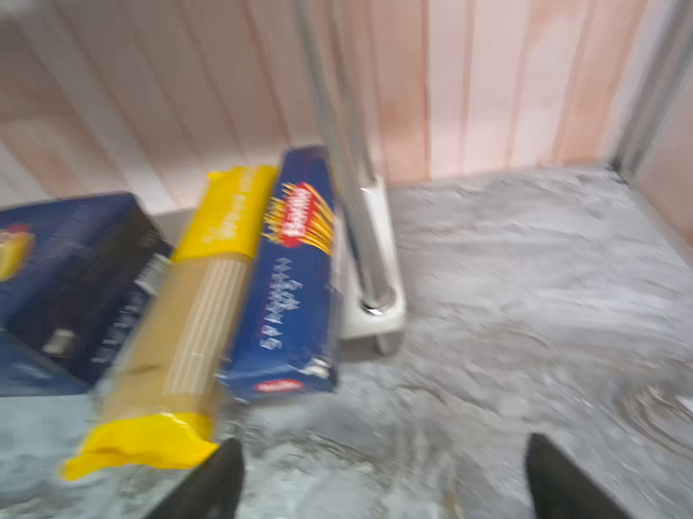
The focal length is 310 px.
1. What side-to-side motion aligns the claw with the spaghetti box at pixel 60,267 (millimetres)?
222 mm left
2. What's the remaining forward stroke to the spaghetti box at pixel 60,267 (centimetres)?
14.0 cm
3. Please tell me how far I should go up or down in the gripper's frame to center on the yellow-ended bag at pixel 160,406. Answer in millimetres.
64 mm down
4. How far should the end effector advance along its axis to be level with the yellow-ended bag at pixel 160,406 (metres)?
0.075 m
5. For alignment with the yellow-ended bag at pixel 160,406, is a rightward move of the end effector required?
no
